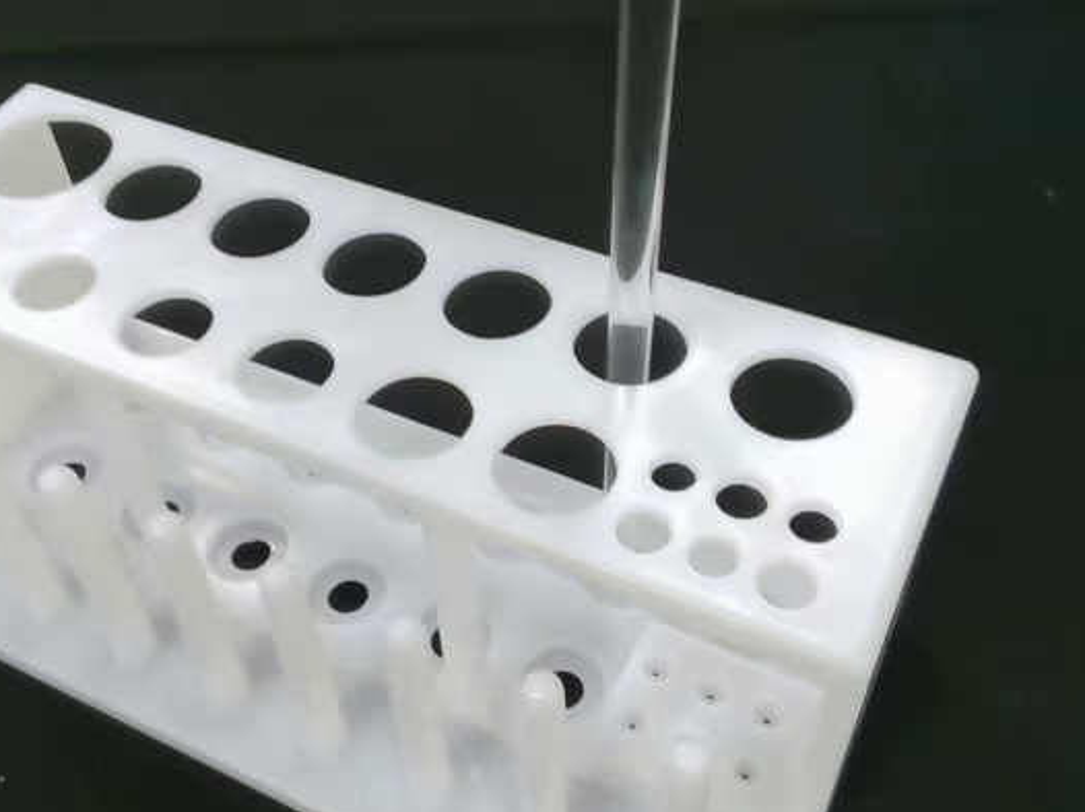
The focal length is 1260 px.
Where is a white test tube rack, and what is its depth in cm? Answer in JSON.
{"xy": [430, 495], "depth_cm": 21.7}
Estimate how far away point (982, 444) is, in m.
0.330
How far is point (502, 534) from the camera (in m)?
0.213
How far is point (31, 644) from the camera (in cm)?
30.1
